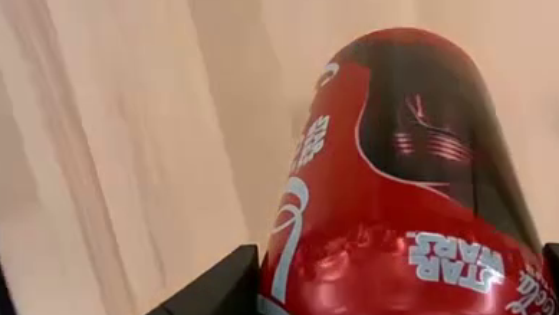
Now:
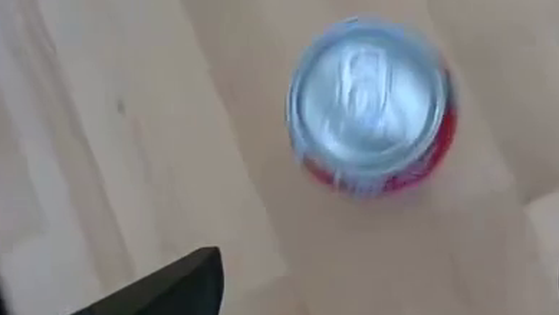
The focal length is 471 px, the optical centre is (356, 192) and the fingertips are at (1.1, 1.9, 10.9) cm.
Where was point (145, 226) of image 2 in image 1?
[141, 242]
